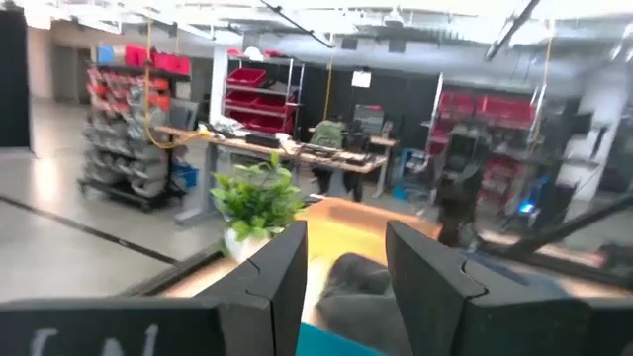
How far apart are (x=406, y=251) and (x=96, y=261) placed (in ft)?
8.212

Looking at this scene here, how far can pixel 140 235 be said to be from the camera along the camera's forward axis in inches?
97.88

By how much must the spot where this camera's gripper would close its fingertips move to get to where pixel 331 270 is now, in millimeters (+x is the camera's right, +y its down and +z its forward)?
(10, 121, 393)

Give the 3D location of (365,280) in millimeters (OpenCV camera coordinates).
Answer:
(67, 144, 463)

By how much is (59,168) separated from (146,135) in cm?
192.5

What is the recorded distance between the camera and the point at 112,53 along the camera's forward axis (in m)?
2.852

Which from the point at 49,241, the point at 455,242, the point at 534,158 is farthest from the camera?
the point at 534,158

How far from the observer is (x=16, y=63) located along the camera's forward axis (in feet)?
11.631

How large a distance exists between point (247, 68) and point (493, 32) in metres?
3.168

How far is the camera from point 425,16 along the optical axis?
3.921m

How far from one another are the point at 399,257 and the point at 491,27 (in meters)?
4.728

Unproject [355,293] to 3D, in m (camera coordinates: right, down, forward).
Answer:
(0.052, 0.162, 0.461)

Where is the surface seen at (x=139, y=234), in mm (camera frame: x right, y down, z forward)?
(-1410, 424, 2502)

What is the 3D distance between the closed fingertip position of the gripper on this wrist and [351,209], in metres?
0.701

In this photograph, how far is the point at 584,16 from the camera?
329.8 centimetres

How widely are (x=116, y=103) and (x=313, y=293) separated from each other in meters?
3.235

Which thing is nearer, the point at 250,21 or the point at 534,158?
the point at 534,158

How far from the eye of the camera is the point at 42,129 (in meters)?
4.625

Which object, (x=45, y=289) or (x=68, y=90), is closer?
(x=45, y=289)

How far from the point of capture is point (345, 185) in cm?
249.7

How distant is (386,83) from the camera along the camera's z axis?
428.2cm

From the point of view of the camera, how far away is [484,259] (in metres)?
0.547

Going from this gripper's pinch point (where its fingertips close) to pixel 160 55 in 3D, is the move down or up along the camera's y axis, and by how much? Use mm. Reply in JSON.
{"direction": "up", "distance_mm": 1095}

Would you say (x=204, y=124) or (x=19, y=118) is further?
(x=19, y=118)

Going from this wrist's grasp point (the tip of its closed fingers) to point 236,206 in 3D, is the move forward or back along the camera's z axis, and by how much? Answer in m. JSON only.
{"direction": "forward", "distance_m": 0.394}

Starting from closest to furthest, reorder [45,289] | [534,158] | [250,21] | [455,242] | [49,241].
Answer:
[455,242] → [45,289] → [49,241] → [534,158] → [250,21]

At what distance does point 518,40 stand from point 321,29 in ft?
8.023
